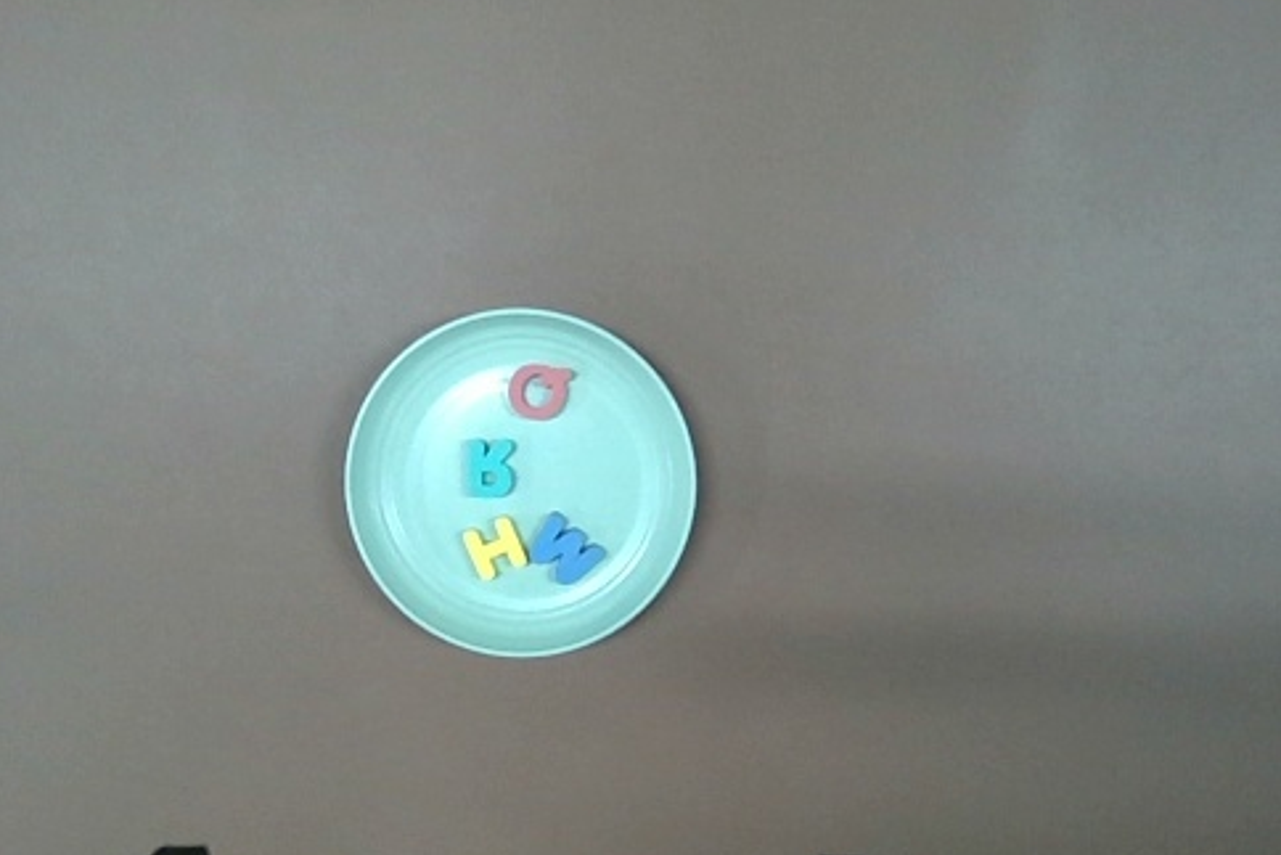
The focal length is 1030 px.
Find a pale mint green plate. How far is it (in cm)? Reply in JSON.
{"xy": [610, 467], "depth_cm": 60.1}
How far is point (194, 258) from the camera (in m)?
0.590
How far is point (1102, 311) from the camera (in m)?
0.590
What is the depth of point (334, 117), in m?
0.578
